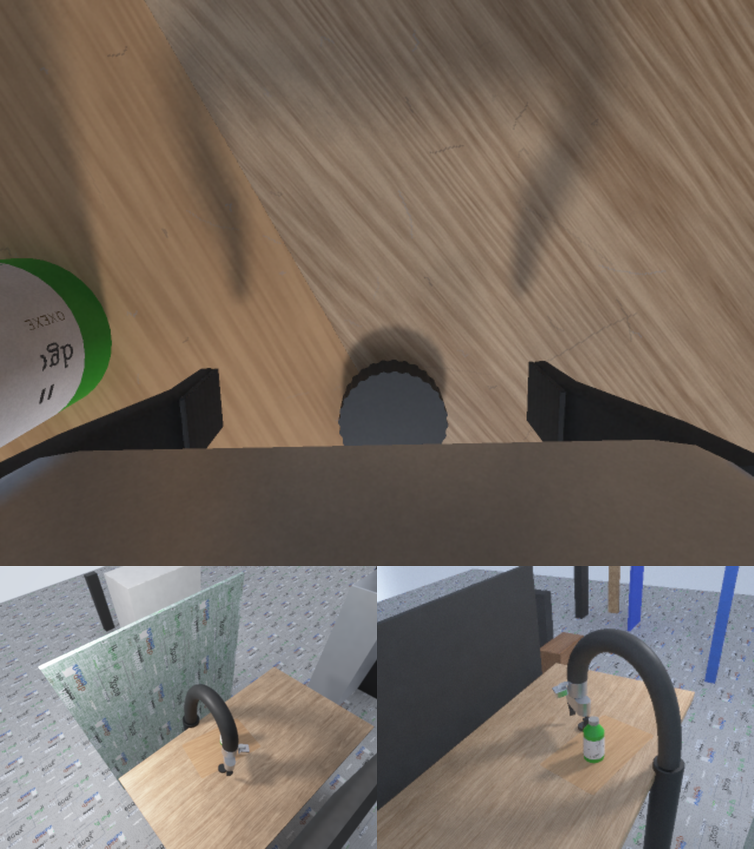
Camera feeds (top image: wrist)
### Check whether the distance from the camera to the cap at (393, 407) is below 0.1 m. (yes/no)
no

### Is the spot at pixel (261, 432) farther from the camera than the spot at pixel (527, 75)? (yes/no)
yes

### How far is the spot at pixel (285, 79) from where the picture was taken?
Maybe 0.145 m.

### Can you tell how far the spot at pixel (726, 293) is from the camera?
0.155 m from the camera.

